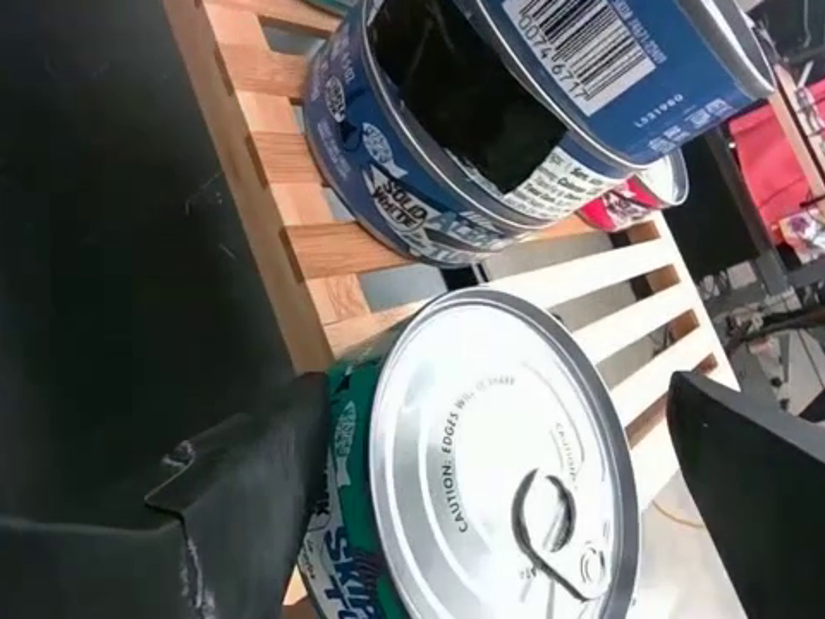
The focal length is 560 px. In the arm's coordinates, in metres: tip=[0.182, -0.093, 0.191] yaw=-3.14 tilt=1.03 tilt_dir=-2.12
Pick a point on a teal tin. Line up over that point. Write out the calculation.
Teal tin: pixel (480, 465)
Going straight down, the gripper lands at: (454, 416)
Gap right in the picture ~ 0.008 m
Gap up in the picture ~ -0.010 m
Picture right, in the arm's axes = (cos(yaw), sin(yaw)) = (cos(-3.14), sin(-3.14)) = (-1.000, -0.002)
Picture up, in the arm's axes = (-sin(yaw), cos(yaw)) = (0.002, -1.000)
Move = gap right * picture right + gap up * picture up = 0.008 * (-1.000, -0.002) + (-0.010) * (0.002, -1.000) = (-0.008, 0.010) m
Goal = tip + move = (0.182, -0.093) + (-0.008, 0.010) = (0.174, -0.083) m
Length of the move = sqrt((-0.008)**2 + 0.010**2) = 0.013 m
Lined up before the move (within 0.02 m)? 0.013 < 0.02, so yes
